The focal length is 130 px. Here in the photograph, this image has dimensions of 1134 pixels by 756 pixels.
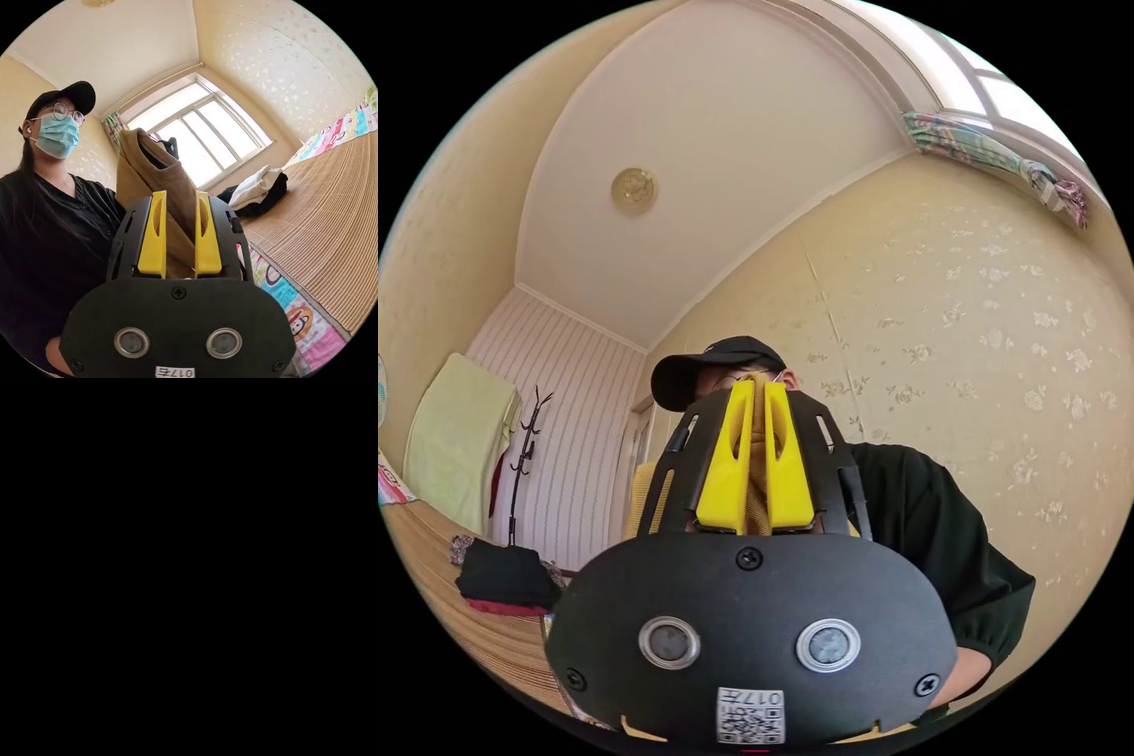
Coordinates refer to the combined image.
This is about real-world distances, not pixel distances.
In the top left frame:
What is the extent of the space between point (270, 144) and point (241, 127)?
62.0 cm

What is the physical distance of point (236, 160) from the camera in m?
2.081

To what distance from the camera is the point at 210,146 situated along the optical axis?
85.19 inches

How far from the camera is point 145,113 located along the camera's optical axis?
8.346ft

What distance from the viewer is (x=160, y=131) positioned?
94.04 inches

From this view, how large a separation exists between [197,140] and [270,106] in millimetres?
1441

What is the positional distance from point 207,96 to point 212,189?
1.988m

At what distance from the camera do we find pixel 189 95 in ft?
7.946

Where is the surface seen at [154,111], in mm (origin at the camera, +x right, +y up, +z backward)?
(-753, 1783, -2511)

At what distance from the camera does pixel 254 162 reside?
1.877 meters

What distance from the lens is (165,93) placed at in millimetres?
2443

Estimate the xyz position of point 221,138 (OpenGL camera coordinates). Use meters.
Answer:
(0.584, 0.899, -2.141)

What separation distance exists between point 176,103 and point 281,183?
2.681m

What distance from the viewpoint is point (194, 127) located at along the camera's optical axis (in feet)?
7.438

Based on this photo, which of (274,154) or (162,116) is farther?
(162,116)

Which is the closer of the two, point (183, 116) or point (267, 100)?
point (267, 100)
